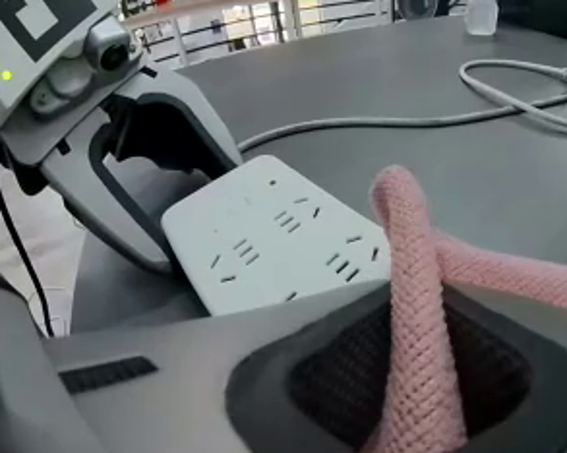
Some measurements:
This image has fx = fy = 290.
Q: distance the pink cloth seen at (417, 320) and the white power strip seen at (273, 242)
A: 8.9 centimeters
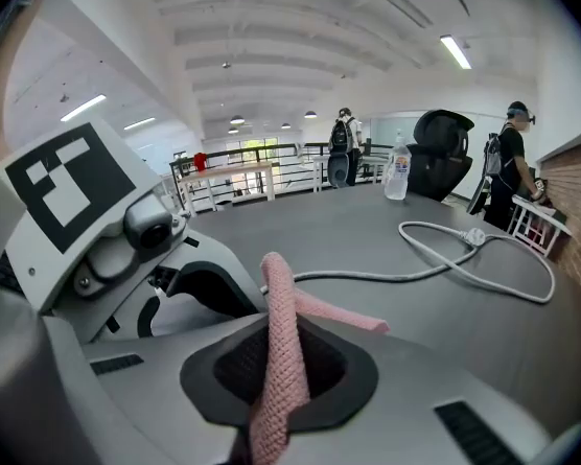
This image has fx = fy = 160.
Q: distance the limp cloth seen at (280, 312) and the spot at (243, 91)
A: 563.9 centimeters
